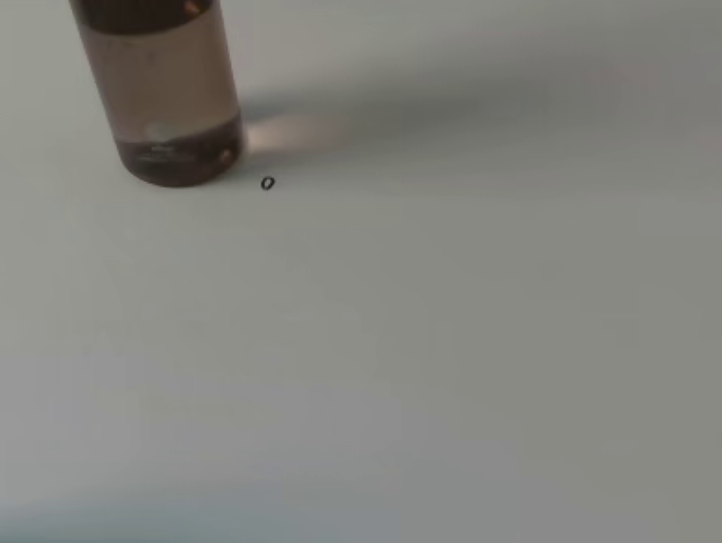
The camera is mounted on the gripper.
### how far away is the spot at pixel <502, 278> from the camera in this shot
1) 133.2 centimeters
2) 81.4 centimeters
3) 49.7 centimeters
3

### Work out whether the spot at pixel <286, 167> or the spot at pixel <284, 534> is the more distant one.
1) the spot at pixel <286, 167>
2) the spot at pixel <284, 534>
1

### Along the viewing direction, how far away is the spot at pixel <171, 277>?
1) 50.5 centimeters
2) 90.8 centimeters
1

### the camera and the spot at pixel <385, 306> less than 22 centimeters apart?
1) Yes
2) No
2

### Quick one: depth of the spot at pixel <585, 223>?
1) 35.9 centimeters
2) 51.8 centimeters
2

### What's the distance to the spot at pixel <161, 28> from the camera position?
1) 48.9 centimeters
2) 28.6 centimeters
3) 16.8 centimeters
1

